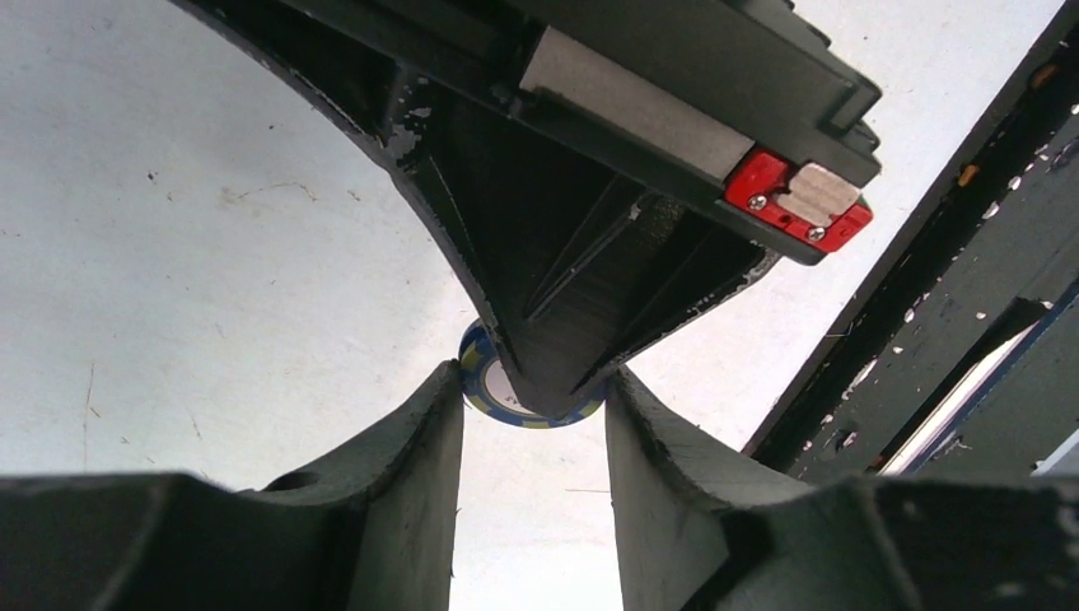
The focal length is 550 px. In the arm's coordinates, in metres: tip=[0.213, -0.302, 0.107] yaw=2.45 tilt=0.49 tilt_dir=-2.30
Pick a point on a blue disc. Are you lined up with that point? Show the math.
Blue disc: pixel (489, 393)
Going straight down, the gripper lands at: (536, 372)
Offset right in the image: about -0.013 m
Offset up in the image: about -0.003 m
Image right, in the arm's axes = (cos(yaw), sin(yaw)) = (cos(2.45), sin(2.45)) = (-0.770, 0.638)
Image up, in the arm's axes = (-sin(yaw), cos(yaw)) = (-0.638, -0.770)
Move = offset right * image right + offset up * image up = -0.013 * (-0.770, 0.638) + (-0.003) * (-0.638, -0.770) = (0.012, -0.006) m
Goal = tip + move = (0.213, -0.302) + (0.012, -0.006) = (0.225, -0.308) m
Length of the move = sqrt(0.012^2 + (-0.006)^2) = 0.013 m
Lined up (within 0.02 m)? 0.013 < 0.02, so yes
